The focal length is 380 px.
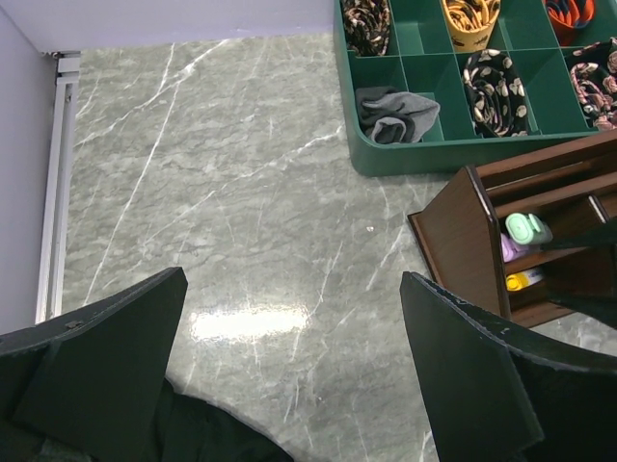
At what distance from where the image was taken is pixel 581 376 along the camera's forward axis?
51 millimetres

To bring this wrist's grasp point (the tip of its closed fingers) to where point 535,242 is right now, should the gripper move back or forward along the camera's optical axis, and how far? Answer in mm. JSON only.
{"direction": "forward", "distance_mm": 132}

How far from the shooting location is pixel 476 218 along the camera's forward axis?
0.935 feet

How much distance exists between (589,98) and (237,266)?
1.413ft

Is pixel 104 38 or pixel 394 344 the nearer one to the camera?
pixel 394 344

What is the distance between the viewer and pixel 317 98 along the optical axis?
1.502 feet

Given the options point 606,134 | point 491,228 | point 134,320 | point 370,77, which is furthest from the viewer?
point 370,77

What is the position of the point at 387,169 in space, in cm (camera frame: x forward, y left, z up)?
(40.4, -8.5, 6.8)

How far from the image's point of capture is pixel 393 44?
0.41 m

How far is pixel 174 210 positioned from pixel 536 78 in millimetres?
448

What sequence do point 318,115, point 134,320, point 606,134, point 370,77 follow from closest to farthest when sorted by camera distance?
point 134,320 → point 606,134 → point 370,77 → point 318,115

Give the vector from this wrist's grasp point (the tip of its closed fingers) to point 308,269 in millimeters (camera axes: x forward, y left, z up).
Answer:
(246, -7, -21)

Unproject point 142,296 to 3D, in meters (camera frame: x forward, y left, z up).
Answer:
(0.111, 0.049, -0.019)

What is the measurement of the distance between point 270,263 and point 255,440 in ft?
0.54

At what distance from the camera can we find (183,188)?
1.373 feet

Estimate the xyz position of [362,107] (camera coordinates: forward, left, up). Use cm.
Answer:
(36.5, -5.3, 12.2)

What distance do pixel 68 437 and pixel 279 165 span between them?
0.37 metres

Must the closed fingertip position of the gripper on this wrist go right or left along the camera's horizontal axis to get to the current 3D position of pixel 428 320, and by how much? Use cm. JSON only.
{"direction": "right", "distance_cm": 4.3}

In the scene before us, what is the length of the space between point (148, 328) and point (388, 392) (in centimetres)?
30.5

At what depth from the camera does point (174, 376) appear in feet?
1.18

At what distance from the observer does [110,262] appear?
0.39 m

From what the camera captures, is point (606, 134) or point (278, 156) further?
point (278, 156)

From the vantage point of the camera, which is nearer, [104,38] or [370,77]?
[370,77]

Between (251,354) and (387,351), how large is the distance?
134 millimetres

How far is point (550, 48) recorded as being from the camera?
0.41 m

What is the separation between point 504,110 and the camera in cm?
39.9

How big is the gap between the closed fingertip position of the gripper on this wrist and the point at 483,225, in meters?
0.19
